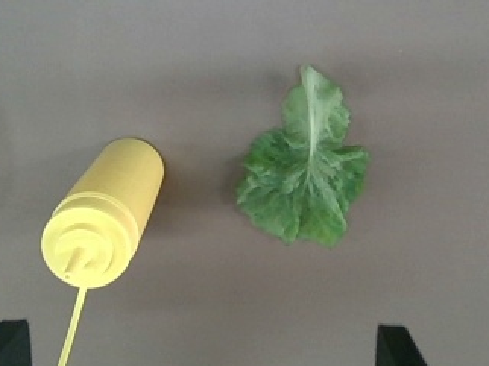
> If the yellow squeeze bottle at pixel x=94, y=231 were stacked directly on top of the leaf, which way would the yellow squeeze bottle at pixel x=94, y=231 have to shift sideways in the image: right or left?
right
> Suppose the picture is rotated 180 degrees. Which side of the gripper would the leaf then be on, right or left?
left
